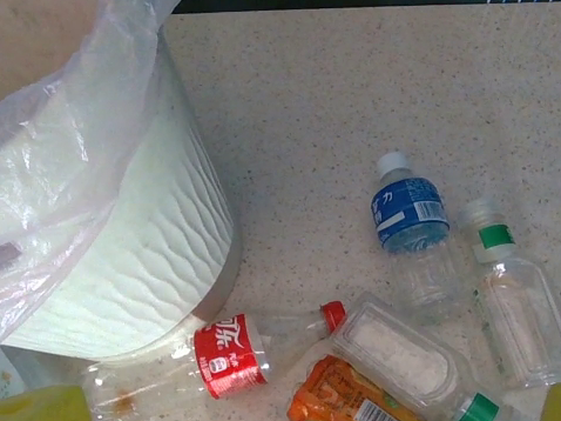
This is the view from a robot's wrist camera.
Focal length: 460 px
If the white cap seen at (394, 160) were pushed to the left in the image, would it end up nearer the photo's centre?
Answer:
yes
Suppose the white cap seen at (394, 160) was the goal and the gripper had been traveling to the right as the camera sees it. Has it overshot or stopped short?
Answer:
stopped short
